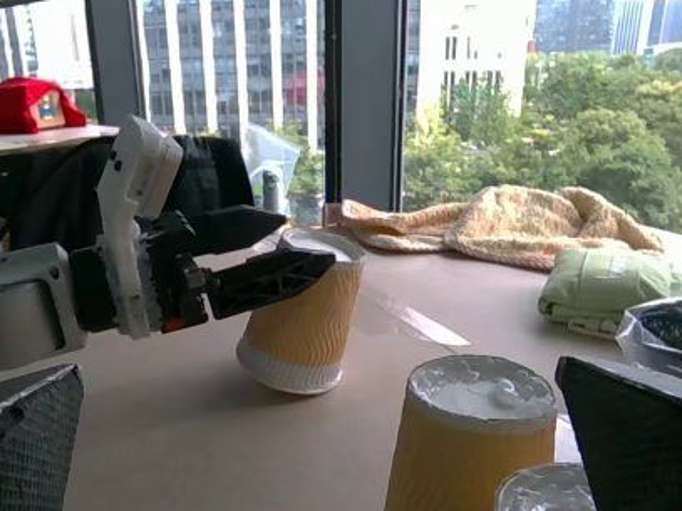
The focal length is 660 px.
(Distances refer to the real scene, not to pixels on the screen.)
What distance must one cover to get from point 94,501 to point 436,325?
0.29 meters

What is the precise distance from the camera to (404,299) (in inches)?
22.38

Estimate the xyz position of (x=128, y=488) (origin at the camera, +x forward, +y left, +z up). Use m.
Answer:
(0.310, 0.104, -0.115)

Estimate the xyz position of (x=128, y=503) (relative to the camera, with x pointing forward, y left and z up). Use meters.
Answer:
(0.301, 0.101, -0.119)

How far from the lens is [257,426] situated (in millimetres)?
370

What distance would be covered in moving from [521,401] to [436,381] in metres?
0.03

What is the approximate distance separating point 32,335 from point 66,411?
267 millimetres

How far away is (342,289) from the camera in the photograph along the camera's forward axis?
15.55 inches

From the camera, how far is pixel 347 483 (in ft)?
1.06

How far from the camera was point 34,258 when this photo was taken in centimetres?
33.2

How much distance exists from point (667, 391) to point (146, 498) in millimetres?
277

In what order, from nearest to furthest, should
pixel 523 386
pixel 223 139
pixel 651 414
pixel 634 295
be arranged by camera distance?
pixel 651 414 < pixel 523 386 < pixel 634 295 < pixel 223 139

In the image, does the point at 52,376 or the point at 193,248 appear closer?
the point at 52,376

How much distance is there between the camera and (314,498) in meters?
0.31

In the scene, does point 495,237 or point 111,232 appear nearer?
point 111,232

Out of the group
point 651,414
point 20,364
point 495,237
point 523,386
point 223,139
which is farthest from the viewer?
point 223,139

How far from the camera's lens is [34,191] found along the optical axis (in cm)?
103.5

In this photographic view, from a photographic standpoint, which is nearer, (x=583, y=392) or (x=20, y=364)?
(x=583, y=392)

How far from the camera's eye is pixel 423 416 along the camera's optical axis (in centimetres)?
23.8

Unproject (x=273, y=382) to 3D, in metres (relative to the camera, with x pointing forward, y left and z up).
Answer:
(0.392, 0.040, -0.076)

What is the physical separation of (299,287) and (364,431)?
88 millimetres

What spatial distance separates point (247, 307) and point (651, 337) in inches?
9.16

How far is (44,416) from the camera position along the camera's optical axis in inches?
3.20
